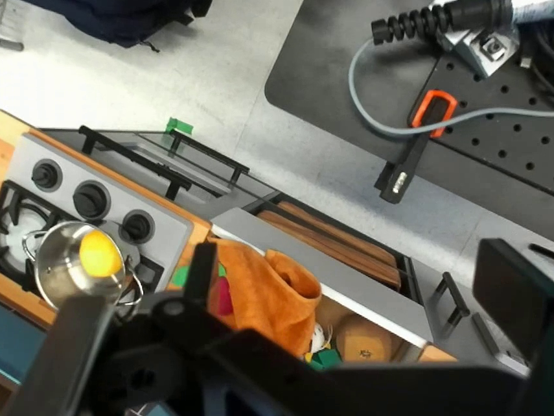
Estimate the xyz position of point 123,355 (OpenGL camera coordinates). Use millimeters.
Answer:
(-33, -31, -101)

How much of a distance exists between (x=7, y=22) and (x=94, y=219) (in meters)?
1.129

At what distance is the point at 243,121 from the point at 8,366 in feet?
2.959

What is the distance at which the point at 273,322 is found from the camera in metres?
0.672

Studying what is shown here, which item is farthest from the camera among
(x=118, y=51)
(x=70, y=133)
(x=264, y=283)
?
(x=118, y=51)

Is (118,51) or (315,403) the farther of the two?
(118,51)

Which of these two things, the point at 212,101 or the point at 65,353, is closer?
the point at 65,353

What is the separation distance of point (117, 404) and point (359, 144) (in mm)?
415

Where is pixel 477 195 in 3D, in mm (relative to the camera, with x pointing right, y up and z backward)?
(198, 13, -471)

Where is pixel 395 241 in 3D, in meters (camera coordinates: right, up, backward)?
(0.330, -0.092, -1.324)

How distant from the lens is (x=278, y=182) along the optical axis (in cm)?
137.2

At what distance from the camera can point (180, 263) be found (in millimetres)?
702

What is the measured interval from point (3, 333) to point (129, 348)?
0.714m

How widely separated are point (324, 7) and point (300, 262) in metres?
0.382

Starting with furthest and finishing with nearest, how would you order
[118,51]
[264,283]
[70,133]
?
[118,51]
[70,133]
[264,283]

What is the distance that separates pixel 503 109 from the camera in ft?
1.443

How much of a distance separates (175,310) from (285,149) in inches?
49.51

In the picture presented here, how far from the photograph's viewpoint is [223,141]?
138.9cm

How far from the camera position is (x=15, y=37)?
1.487 metres

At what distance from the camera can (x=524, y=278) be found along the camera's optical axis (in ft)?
0.418

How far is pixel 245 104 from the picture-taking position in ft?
4.459

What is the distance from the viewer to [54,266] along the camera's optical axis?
689 mm

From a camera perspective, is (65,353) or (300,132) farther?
(300,132)
